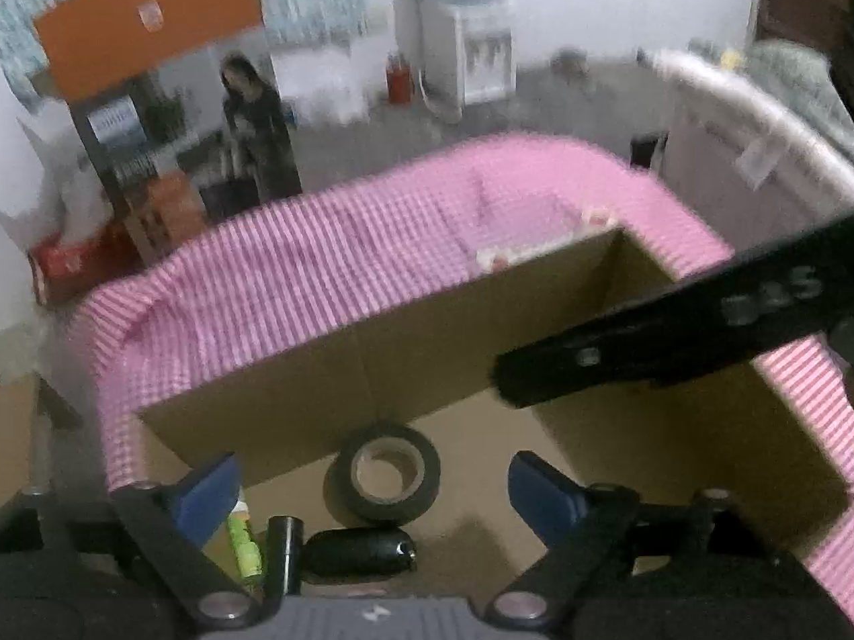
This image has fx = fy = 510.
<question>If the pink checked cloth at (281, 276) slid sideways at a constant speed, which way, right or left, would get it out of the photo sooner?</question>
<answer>left</answer>
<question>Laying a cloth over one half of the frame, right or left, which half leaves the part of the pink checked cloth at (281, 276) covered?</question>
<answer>left</answer>
